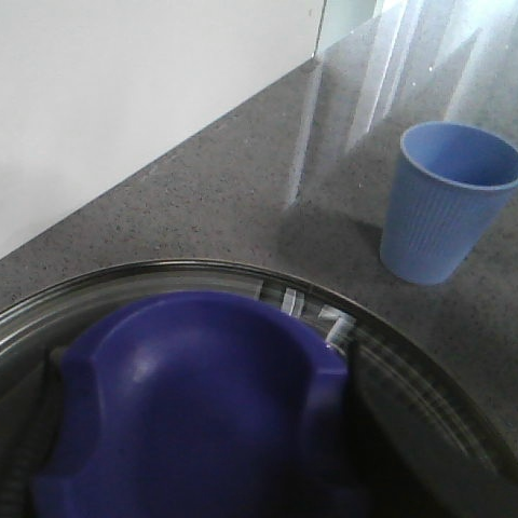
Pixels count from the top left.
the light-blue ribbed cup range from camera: 39.5 centimeters
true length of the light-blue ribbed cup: 11.7 centimeters
